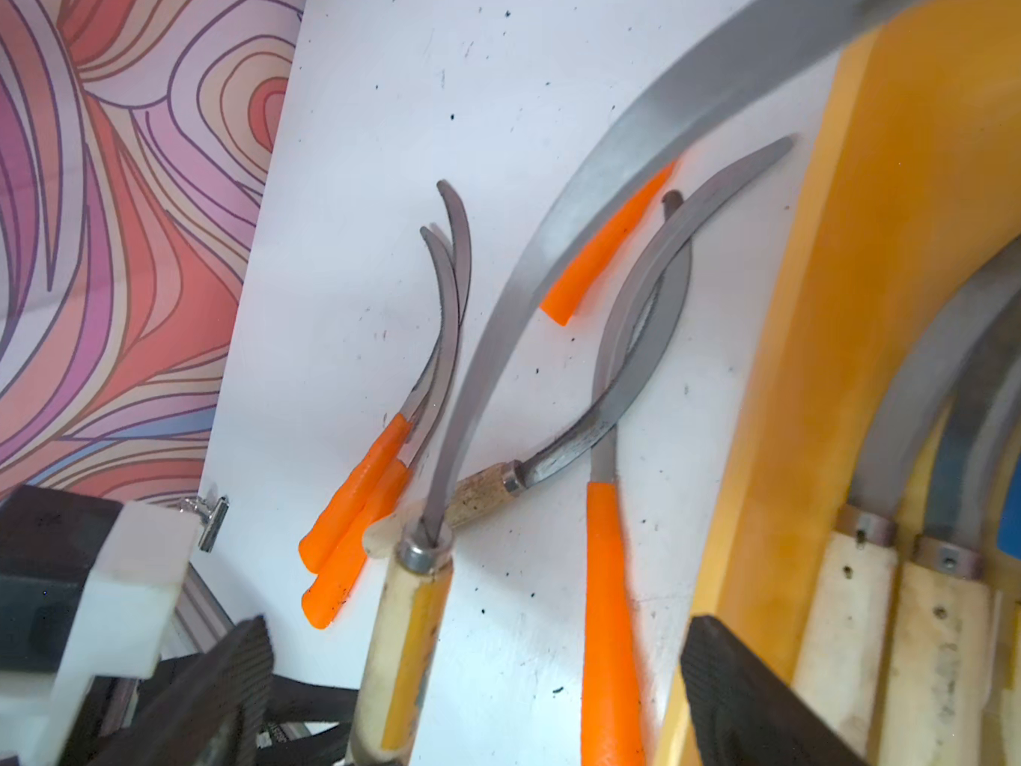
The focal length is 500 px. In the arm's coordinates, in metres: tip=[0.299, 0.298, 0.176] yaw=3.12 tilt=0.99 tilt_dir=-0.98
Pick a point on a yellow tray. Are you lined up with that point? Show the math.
Yellow tray: pixel (1016, 90)
Where the gripper would land if lowered straight down: (740, 578)
Gap right in the picture ≈ 0.115 m
Gap up in the picture ≈ 0.158 m
Picture right, in the arm's axes = (cos(yaw), sin(yaw)) = (cos(3.12), sin(3.12)) = (-1.000, 0.022)
Picture up, in the arm's axes = (-sin(yaw), cos(yaw)) = (-0.022, -1.000)
Move = gap right × picture right + gap up × picture up = 0.115 × (-1.000, 0.022) + 0.158 × (-0.022, -1.000) = (-0.118, -0.155) m
Target = tip + move = (0.299, 0.298) + (-0.118, -0.155) = (0.181, 0.143) m
Length of the move = √((-0.118)² + (-0.155)²) = 0.195 m
Lined up (within 0.02 m)? 0.195 ≥ 0.02, so no
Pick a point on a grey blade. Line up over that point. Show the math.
Grey blade: pixel (976, 418)
Where the gripper would land if lowered straight down: (740, 578)
Gap right in the picture ≈ 0.084 m
Gap up in the picture ≈ 0.054 m
Picture right, in the arm's axes = (cos(yaw), sin(yaw)) = (cos(3.12), sin(3.12)) = (-1.000, 0.022)
Picture up, in the arm's axes = (-sin(yaw), cos(yaw)) = (-0.022, -1.000)
Move = gap right × picture right + gap up × picture up = 0.084 × (-1.000, 0.022) + 0.054 × (-0.022, -1.000) = (-0.085, -0.052) m
Target = tip + move = (0.299, 0.298) + (-0.085, -0.052) = (0.214, 0.246) m
Length of the move = √((-0.085)² + (-0.052)²) = 0.100 m
Lined up to begin with (within 0.02 m)? 0.100 ≥ 0.02, so no
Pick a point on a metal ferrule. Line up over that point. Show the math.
Metal ferrule: pixel (946, 558)
Where the gripper would land if lowered straight down: (740, 578)
Gap right in the picture ≈ 0.069 m
Gap up in the picture ≈ 0.012 m
Picture right, in the arm's axes = (cos(yaw), sin(yaw)) = (cos(3.12), sin(3.12)) = (-1.000, 0.022)
Picture up, in the arm's axes = (-sin(yaw), cos(yaw)) = (-0.022, -1.000)
Move = gap right × picture right + gap up × picture up = 0.069 × (-1.000, 0.022) + 0.012 × (-0.022, -1.000) = (-0.069, -0.010) m
Target = tip + move = (0.299, 0.298) + (-0.069, -0.010) = (0.230, 0.288) m
Length of the move = √((-0.069)² + (-0.010)²) = 0.070 m
Lined up to begin with (within 0.02 m)? 0.070 ≥ 0.02, so no
